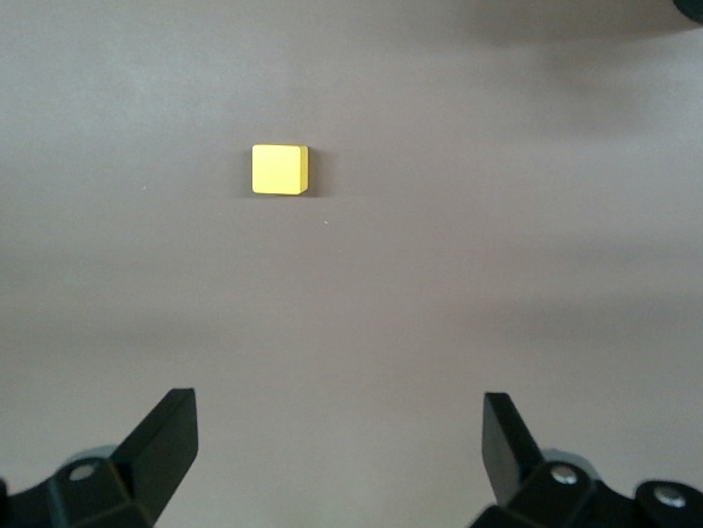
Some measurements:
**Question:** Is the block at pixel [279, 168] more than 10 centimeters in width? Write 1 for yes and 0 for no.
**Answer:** 0

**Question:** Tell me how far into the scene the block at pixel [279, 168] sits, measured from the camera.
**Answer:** Around 49.9 centimeters.

